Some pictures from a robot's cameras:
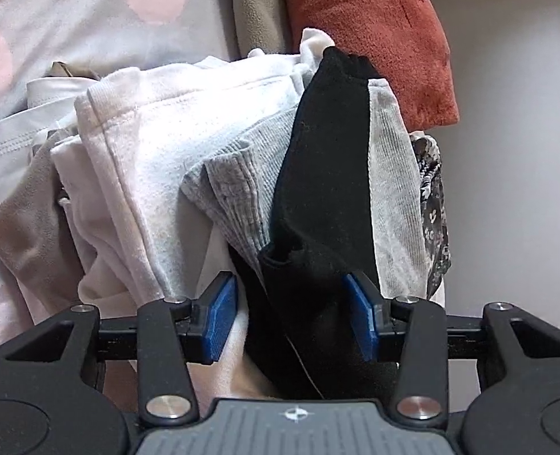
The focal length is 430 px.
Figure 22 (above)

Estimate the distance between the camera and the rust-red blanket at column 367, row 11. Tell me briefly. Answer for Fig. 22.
Estimated at 375 mm.

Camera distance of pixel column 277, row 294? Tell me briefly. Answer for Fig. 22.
That's 140 mm.

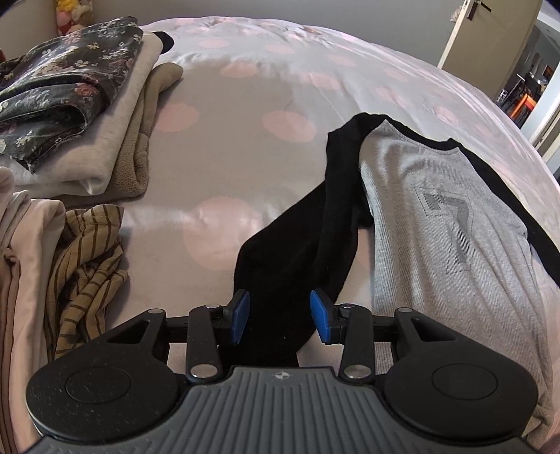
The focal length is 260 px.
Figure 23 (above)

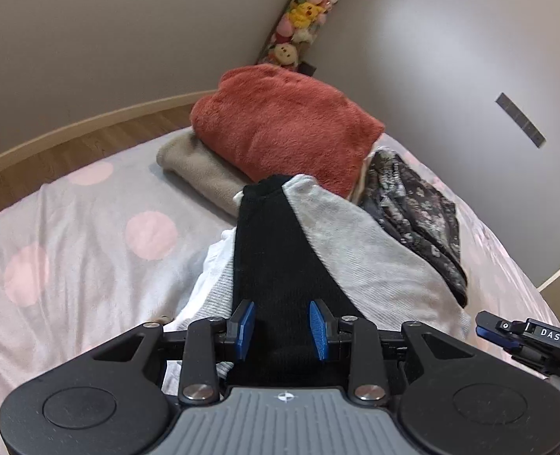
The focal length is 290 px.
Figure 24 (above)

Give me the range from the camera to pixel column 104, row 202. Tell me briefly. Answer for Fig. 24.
Maybe 329 mm.

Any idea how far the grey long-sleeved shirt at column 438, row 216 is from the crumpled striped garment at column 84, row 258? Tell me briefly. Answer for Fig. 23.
They're about 350 mm apart.

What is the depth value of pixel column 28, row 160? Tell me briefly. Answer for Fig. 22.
I'd say 184 mm.

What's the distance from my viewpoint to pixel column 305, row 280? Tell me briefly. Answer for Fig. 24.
Estimated at 184 mm.

